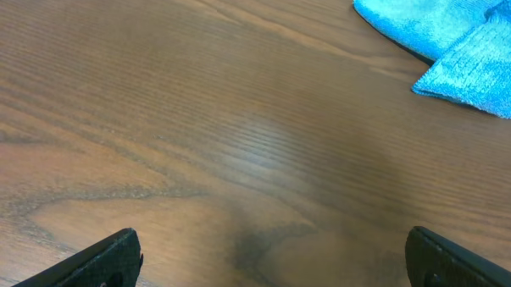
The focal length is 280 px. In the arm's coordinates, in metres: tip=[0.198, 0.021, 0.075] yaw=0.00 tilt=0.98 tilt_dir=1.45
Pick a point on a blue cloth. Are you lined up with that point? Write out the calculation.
Blue cloth: pixel (477, 34)
Going straight down, the gripper lands at: (242, 277)
Gap right in the picture: about 0.228 m
Gap up in the picture: about 0.232 m
Picture right, in the arm's axes = (cos(yaw), sin(yaw)) = (cos(0.00), sin(0.00)) = (1.000, 0.000)
Picture up, in the arm's axes = (-sin(yaw), cos(yaw)) = (0.000, 1.000)
Move = gap right * picture right + gap up * picture up = 0.228 * (1.000, 0.000) + 0.232 * (0.000, 1.000) = (0.228, 0.232) m
Goal = tip + move = (0.198, 0.021) + (0.228, 0.232) = (0.426, 0.253) m
Length of the move = sqrt(0.228^2 + 0.232^2) = 0.325 m
Lined up (within 0.02 m)? 0.325 >= 0.02, so no
